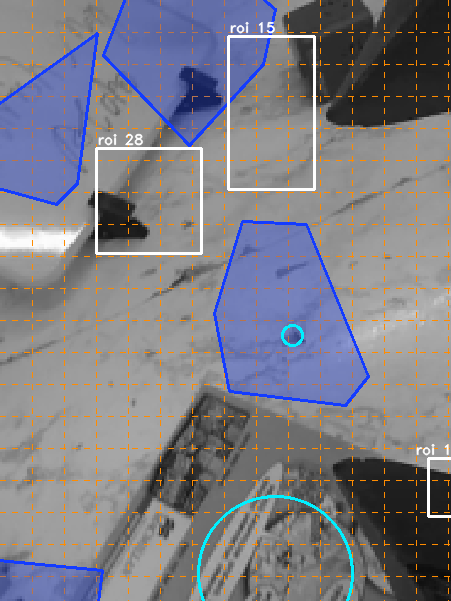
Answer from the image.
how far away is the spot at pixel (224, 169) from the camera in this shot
Close to 44.1 cm.

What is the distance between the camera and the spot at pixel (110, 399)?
Estimated at 34.7 cm.

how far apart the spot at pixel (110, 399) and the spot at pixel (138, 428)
I'd say 3.1 cm.

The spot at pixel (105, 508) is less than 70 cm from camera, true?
yes

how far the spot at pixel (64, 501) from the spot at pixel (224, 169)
~25.6 cm

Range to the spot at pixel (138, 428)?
It's about 32.7 cm away.

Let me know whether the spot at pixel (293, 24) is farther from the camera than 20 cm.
yes

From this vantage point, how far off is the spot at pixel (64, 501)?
I'd estimate 31.7 cm.

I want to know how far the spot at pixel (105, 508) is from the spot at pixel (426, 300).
The distance is about 20.0 cm.

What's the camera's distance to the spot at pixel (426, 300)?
Depth: 30.4 cm.

